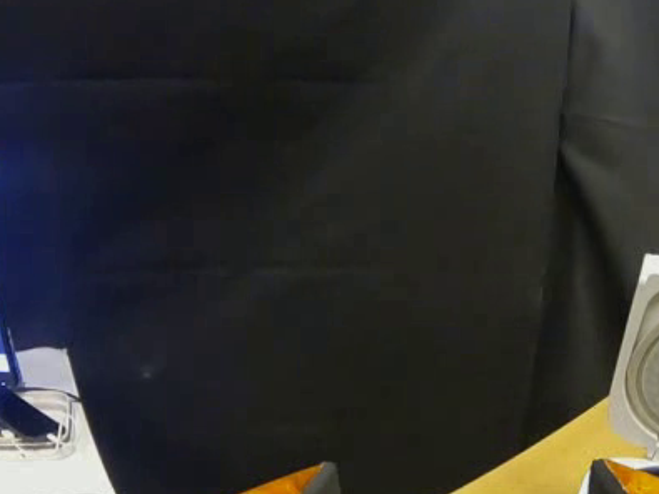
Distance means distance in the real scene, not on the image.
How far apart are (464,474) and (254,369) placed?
587 millimetres

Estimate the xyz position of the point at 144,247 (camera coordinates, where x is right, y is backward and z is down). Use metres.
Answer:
(-0.268, -0.733, 0.002)

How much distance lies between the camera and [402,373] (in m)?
0.951

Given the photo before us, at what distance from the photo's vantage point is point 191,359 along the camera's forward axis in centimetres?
79.2

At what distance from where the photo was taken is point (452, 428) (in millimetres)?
1023

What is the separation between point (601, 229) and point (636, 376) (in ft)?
1.984

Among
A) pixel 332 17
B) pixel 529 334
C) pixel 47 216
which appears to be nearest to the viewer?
pixel 47 216

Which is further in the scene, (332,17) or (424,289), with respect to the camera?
(424,289)

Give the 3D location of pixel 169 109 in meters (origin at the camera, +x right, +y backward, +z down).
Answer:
(-0.233, -0.702, -0.210)

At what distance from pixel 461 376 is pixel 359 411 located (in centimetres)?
22.1

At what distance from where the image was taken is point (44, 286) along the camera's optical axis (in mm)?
679

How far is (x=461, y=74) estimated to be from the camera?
87.1 cm

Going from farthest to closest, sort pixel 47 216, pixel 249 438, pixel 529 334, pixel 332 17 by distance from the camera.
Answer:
1. pixel 529 334
2. pixel 249 438
3. pixel 332 17
4. pixel 47 216

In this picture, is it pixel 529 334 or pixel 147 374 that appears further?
pixel 529 334

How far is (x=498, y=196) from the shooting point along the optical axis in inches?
37.49

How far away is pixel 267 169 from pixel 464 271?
0.423 meters

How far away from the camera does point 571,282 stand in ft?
3.334

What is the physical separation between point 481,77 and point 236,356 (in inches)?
26.93

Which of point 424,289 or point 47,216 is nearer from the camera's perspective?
point 47,216

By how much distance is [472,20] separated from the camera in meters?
0.853

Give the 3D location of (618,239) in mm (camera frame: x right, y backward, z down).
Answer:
(555, -922, -16)

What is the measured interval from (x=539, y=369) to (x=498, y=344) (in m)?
0.184

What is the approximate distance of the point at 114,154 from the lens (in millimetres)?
687
